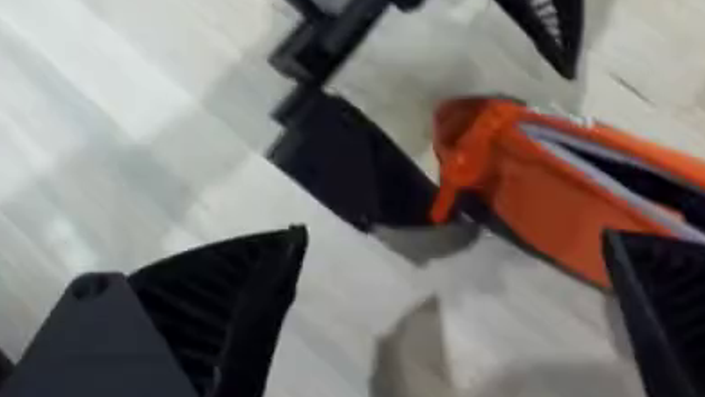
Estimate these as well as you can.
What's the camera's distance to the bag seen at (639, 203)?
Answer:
Its depth is about 29.3 centimeters.
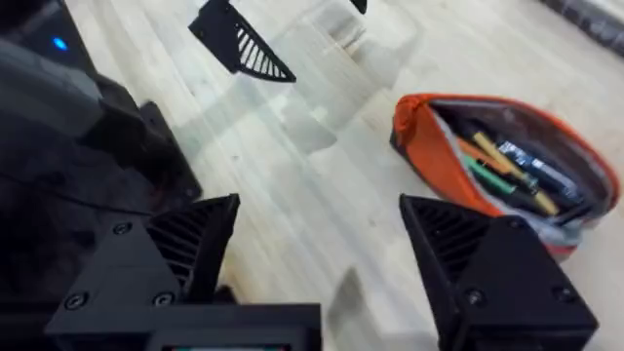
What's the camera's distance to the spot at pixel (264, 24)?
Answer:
Its depth is about 58.4 centimeters.
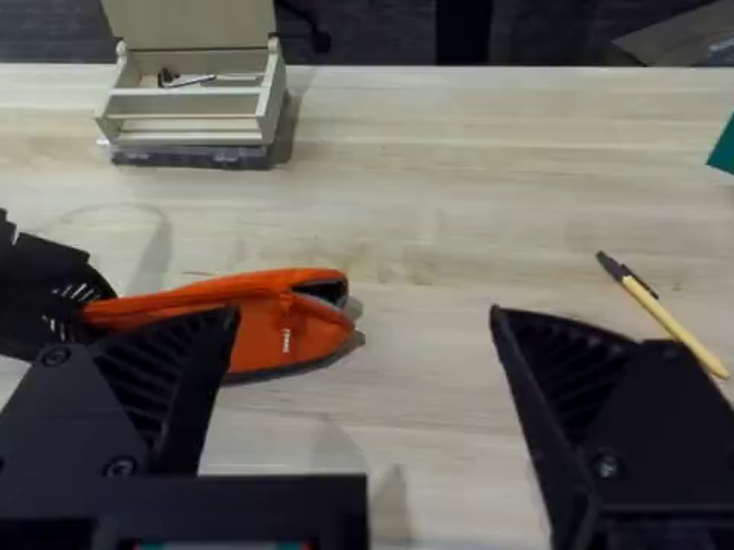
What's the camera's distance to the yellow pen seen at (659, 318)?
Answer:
Its depth is about 49.7 centimeters.
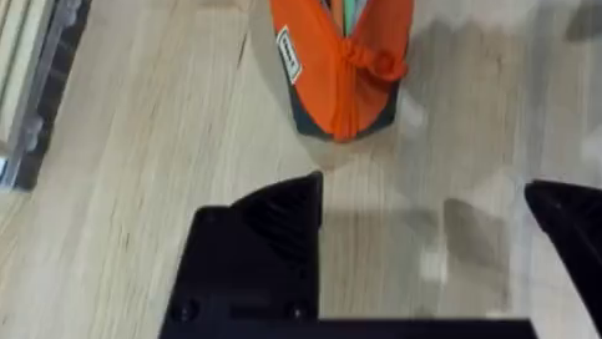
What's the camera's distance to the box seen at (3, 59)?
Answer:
Its depth is about 33.8 centimeters.
